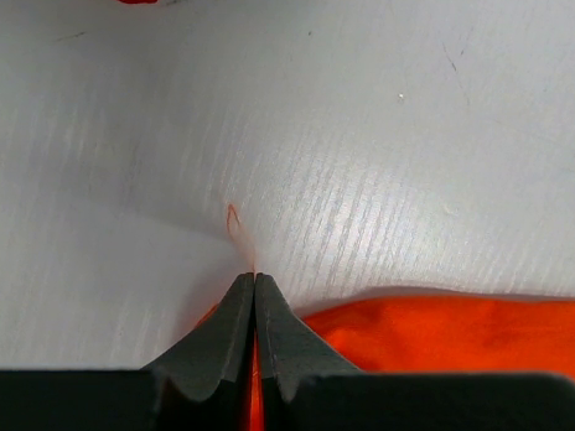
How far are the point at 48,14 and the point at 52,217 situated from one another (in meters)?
0.061

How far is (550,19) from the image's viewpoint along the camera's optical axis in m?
0.161

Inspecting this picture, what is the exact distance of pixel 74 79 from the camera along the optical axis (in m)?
0.144

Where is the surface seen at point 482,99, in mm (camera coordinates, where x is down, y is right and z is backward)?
(-38, 64, -163)

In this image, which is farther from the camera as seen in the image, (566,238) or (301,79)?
(566,238)

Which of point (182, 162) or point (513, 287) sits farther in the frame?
point (513, 287)

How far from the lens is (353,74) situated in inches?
6.13

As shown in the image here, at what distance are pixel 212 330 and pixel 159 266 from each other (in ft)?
0.224

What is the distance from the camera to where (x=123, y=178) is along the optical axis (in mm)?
152

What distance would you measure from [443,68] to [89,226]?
0.407 ft

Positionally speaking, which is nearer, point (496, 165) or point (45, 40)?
point (45, 40)

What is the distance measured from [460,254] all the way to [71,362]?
140mm

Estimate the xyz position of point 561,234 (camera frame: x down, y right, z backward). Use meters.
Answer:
(0.007, 0.097, -0.177)

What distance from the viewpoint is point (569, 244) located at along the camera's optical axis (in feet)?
0.585

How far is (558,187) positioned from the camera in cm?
17.3

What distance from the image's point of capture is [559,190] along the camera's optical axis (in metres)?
0.173

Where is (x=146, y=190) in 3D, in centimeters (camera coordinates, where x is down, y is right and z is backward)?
(-0.8, -4.5, -15.4)

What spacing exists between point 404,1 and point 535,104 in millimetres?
56

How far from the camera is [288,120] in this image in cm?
15.6

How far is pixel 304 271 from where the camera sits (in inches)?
6.56

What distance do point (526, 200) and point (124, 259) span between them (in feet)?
0.454
